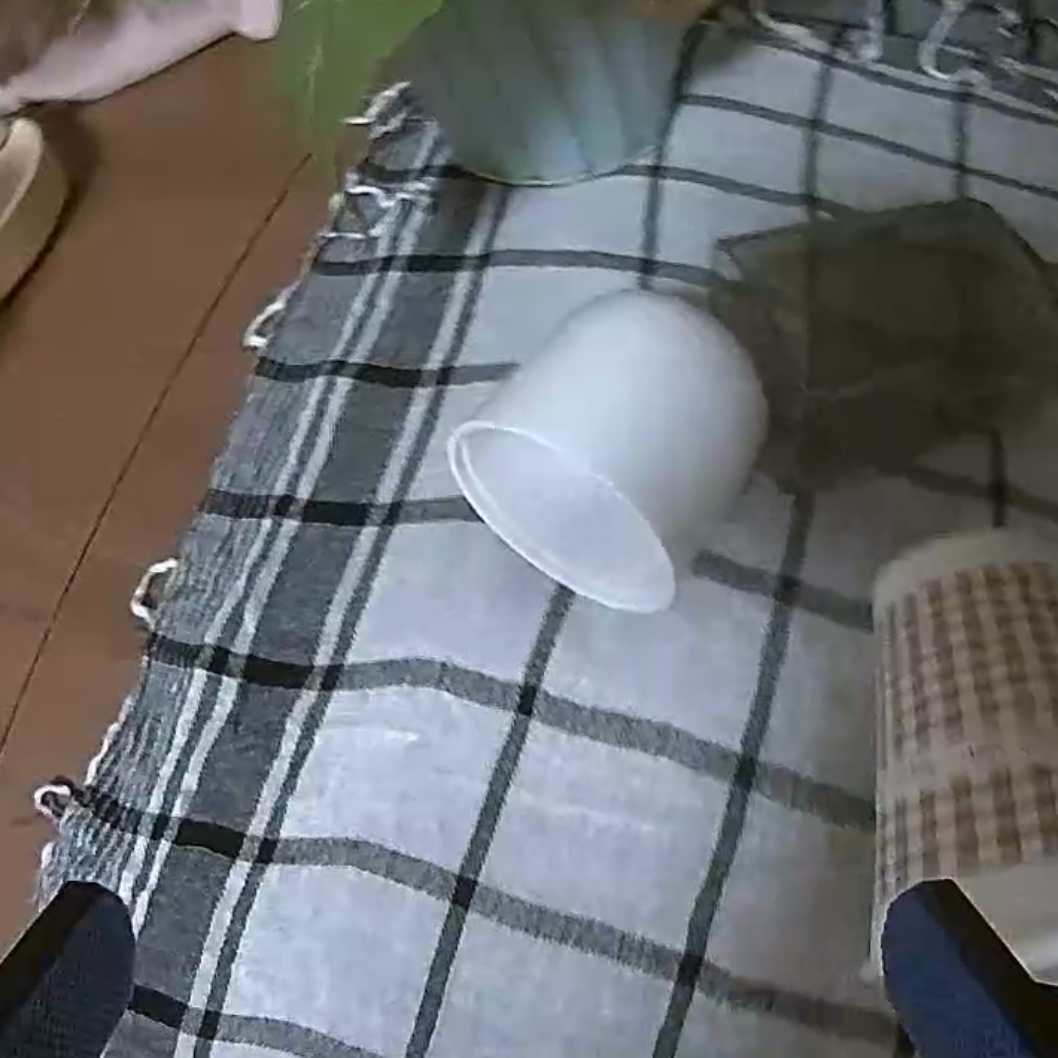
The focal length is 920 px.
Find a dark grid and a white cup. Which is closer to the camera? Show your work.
Dark grid: pixel (274, 662), depth ~ 26.7 cm
White cup: pixel (605, 461), depth ~ 20.0 cm
Comparison: 20.0 < 26.7
Answer: white cup
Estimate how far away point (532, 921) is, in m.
0.226
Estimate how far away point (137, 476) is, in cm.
31.4
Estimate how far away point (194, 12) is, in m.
0.418
